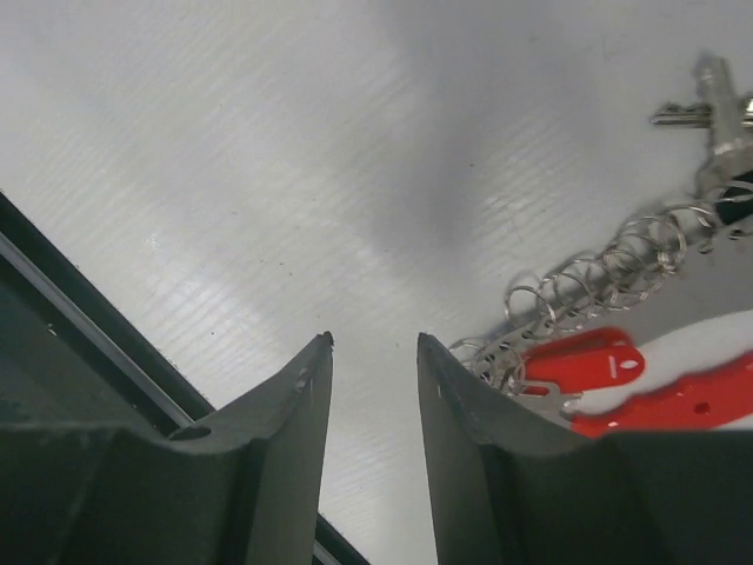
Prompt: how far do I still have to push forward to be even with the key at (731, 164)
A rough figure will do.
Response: Approximately 5 centimetres.

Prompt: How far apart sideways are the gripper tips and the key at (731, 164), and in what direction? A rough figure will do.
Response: Roughly 12 centimetres to the right for the key at (731, 164).

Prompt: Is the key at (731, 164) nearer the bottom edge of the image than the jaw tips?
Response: No.

